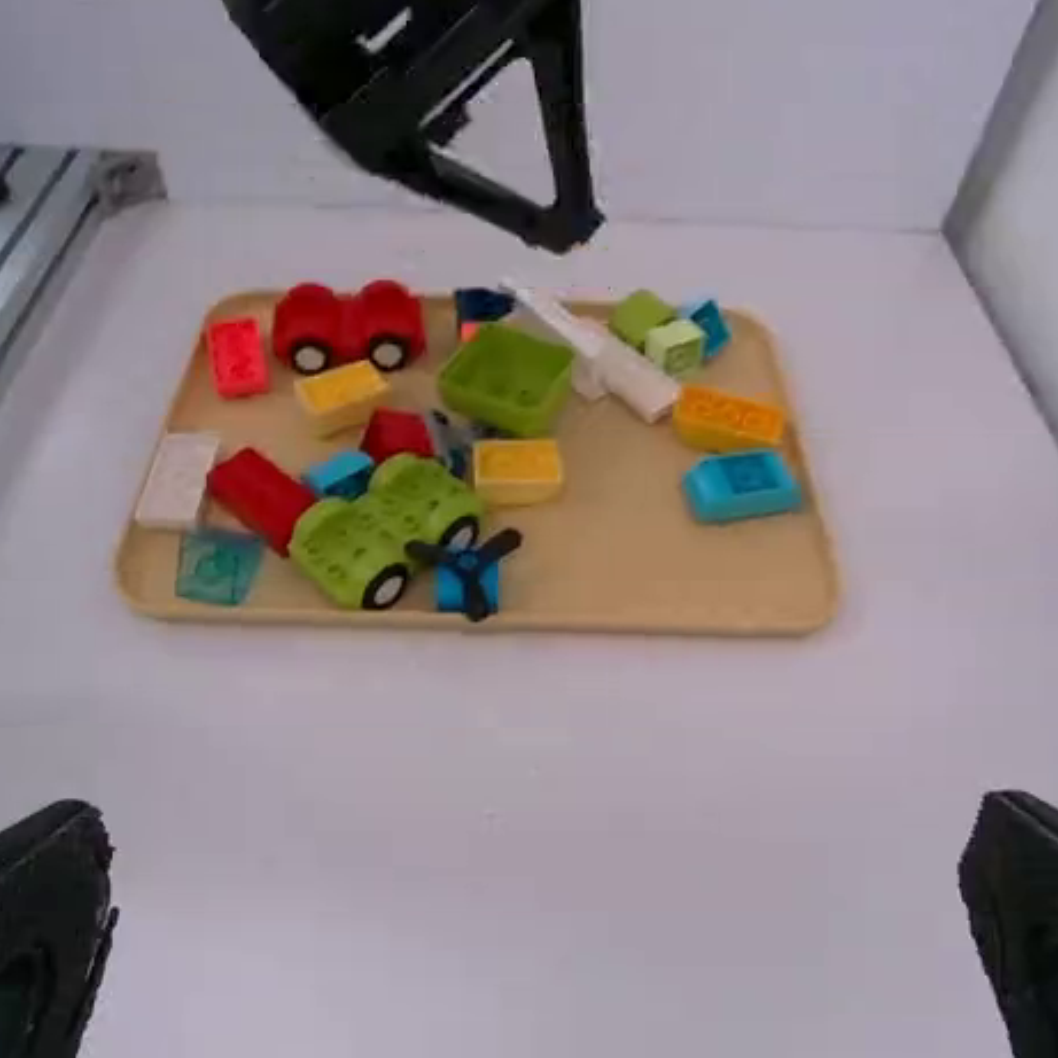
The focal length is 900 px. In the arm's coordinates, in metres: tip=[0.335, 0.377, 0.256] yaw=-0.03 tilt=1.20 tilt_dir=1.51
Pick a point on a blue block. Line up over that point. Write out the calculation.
Blue block: at (742, 485)
Going straight down, the gripper lands: below the image
Gap right in the image: about 0.132 m
Gap up in the image: about 0.317 m
Image right, in the arm's axes = (cos(yaw), sin(yaw)) = (cos(-0.03), sin(-0.03)) = (1.000, -0.030)
Image up, in the arm's axes = (-sin(yaw), cos(yaw)) = (0.030, 1.000)
Move = gap right * image right + gap up * image up = 0.132 * (1.000, -0.030) + 0.317 * (0.030, 1.000) = (0.142, 0.313) m
Goal = tip + move = (0.335, 0.377) + (0.142, 0.313) = (0.477, 0.690) m
Distance to move = sqrt(0.142^2 + 0.313^2) = 0.344 m
Lined up before moving (within 0.02 m)? 0.344 >= 0.02, so no
